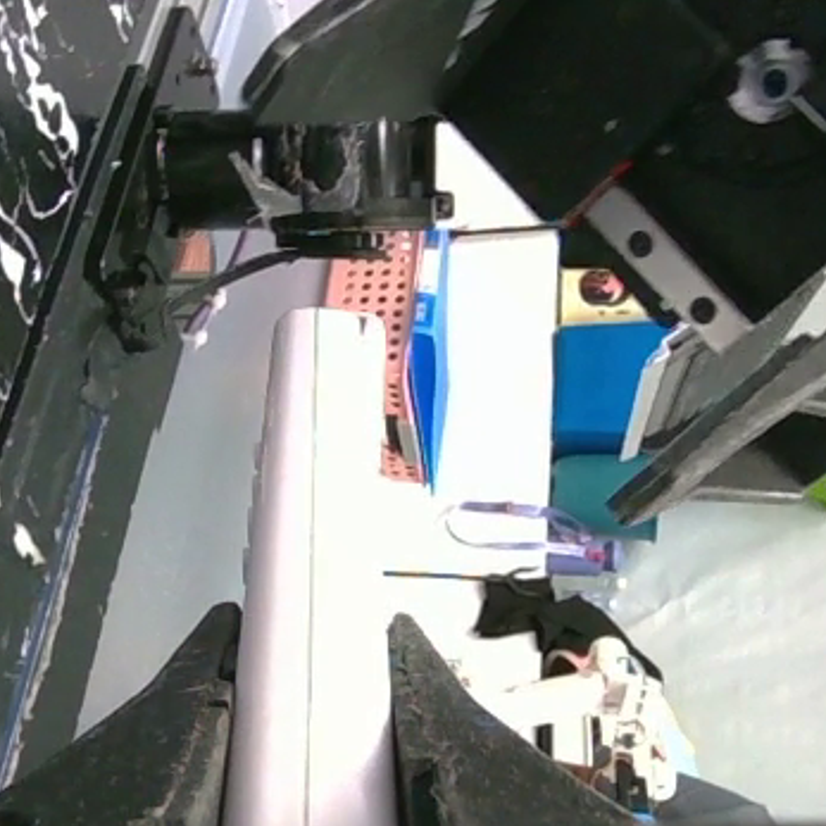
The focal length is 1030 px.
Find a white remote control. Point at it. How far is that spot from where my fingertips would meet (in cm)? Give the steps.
Where the fingertips would meet: pixel (312, 616), depth ~ 14.9 cm
White remote control: pixel (315, 484), depth ~ 13.5 cm
Forward = object depth - fingertip depth = 13.5 - 14.9 = -1.4 cm
Right of the fingertips ~ 0.1 cm
Down from the fingertips ~ -1.9 cm
Distance = sqrt(forward**2 + right**2 + down**2) = sqrt((-1.4)**2 + 0.1**2 + (-1.9)**2) = 2.4 cm
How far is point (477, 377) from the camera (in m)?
3.004
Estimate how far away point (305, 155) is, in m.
0.495
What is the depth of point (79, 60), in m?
0.469
